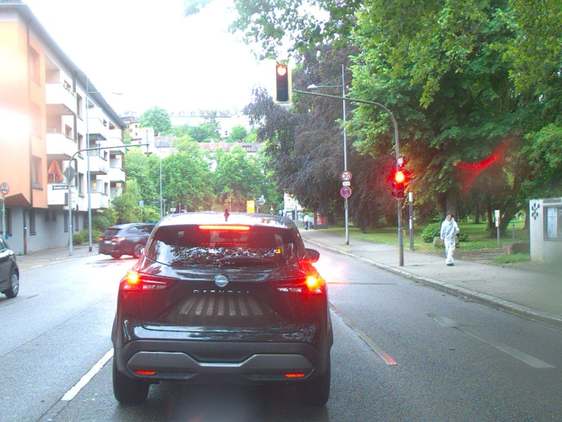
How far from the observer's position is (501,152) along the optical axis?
32.8 meters

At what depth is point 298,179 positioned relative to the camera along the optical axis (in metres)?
54.0

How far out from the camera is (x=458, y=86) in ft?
109

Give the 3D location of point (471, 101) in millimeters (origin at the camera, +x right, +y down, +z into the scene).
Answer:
(9498, -5169, 34092)

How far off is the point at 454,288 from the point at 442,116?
1933cm

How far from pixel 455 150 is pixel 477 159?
1098 mm

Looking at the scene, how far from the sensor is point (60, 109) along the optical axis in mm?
40232

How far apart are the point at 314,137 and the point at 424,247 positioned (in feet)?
67.4

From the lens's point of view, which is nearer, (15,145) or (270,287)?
(270,287)

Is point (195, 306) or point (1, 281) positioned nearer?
point (195, 306)

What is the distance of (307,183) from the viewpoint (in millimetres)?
55276

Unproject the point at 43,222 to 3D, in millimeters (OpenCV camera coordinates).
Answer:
(-13796, 635, 38742)

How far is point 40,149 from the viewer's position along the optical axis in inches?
1450

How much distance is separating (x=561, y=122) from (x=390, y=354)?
2434 cm

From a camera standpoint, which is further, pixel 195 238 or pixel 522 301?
pixel 522 301

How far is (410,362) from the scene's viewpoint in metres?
7.59

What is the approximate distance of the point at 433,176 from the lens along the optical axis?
36.5 meters

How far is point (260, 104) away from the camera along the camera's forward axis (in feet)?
207

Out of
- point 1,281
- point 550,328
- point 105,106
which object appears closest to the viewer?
point 550,328

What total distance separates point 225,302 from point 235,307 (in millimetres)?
82

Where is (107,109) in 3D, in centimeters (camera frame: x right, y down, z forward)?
(-1629, -907, 6286)

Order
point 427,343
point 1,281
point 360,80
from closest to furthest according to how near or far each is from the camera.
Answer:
point 427,343
point 1,281
point 360,80

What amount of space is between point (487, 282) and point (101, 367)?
11389 millimetres
